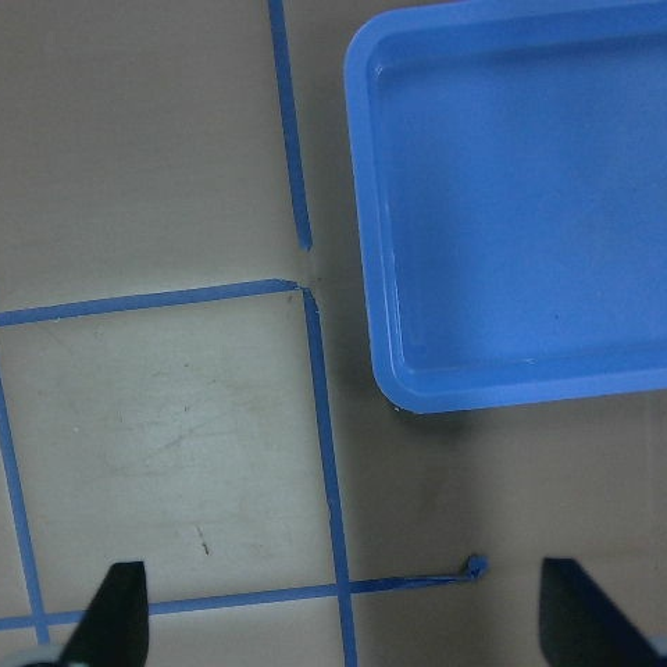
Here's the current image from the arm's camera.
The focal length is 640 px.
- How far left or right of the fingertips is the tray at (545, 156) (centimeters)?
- 16.0 cm right.
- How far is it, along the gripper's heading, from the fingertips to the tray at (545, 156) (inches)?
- Approx. 12.3 in.
